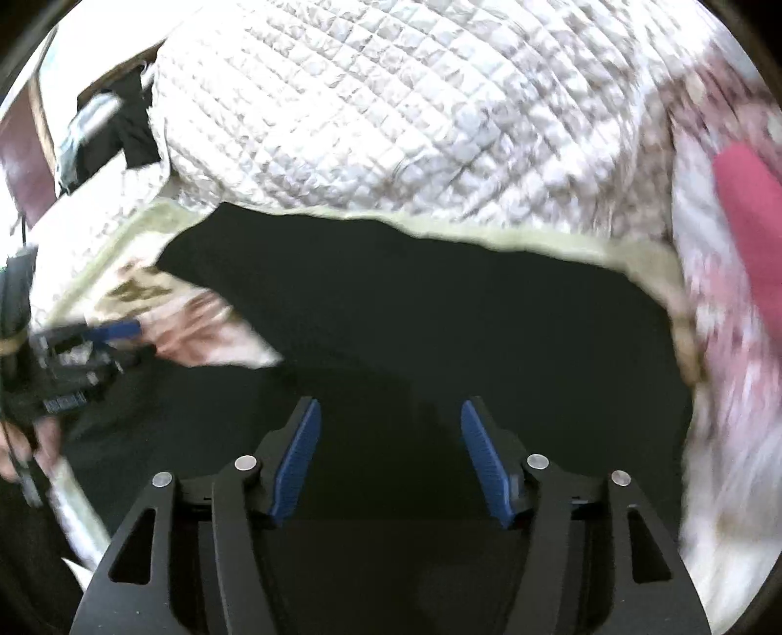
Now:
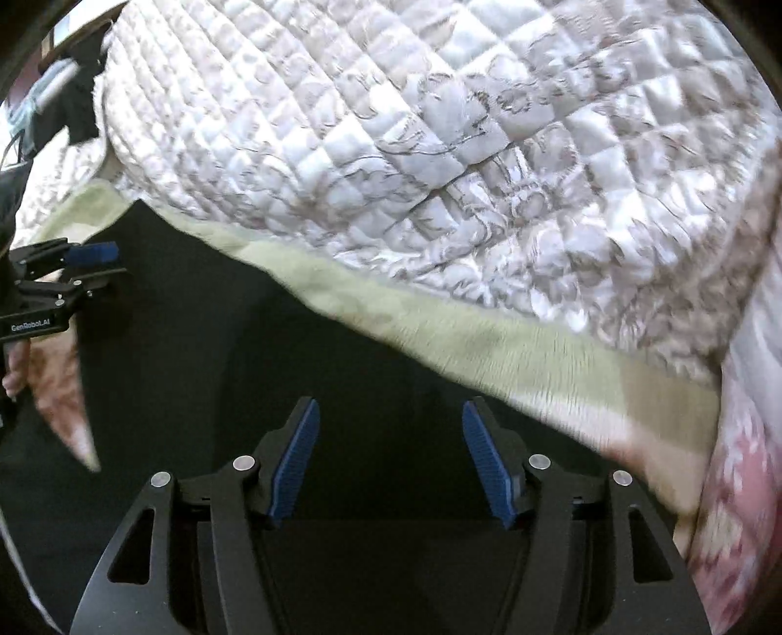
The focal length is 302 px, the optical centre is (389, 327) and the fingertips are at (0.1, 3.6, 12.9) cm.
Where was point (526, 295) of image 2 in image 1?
[529, 218]
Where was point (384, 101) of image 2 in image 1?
[432, 118]
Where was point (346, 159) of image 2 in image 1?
[413, 152]
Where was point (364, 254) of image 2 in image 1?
[423, 215]
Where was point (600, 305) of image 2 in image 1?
[576, 216]
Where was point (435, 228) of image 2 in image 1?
[468, 188]
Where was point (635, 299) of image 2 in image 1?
[596, 208]
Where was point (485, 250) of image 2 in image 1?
[500, 195]
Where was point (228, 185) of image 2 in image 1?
[317, 181]
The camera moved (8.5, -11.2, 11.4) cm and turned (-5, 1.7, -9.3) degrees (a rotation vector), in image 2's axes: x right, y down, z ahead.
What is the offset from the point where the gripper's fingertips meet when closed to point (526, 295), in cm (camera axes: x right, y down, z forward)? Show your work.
In image 1: (529, 218)
Lens distortion: too large to triangulate
Depth by eye ≈ 21.1 cm
Right of the camera ≈ 10.4 cm
Down from the camera ≈ -2.4 cm
From the fingertips = (right, down, depth) - fingertips = (10.4, -2.4, 21.1) - (0.1, 3.6, 12.9) = (10.3, -6.0, 8.2) cm
Between the fingers? no
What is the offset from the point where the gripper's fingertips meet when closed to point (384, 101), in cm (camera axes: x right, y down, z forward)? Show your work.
In image 1: (432, 118)
Lens distortion: too large to triangulate
Depth by eye ≈ 15.1 cm
Right of the camera ≈ -0.3 cm
Down from the camera ≈ -14.3 cm
From the fingertips = (right, down, depth) - fingertips = (-0.3, -14.3, 15.1) - (0.1, 3.6, 12.9) = (-0.4, -17.9, 2.2) cm
Between the fingers? no
